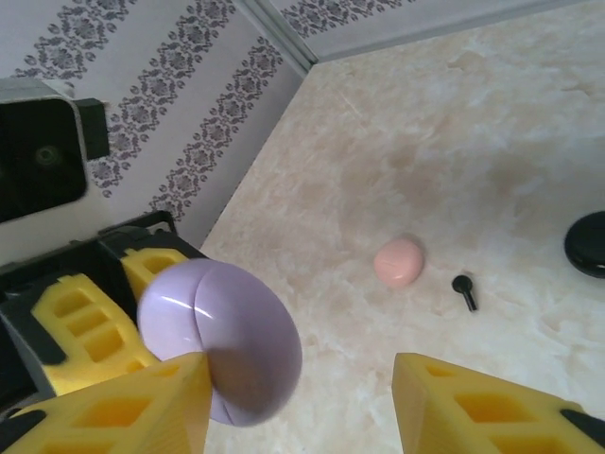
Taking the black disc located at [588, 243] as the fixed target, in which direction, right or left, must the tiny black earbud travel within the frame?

Right.

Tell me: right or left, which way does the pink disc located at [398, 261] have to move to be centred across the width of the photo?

Left.

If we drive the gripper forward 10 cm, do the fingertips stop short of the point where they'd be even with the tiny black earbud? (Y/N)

Y.

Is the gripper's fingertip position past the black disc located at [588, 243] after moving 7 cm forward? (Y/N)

N.

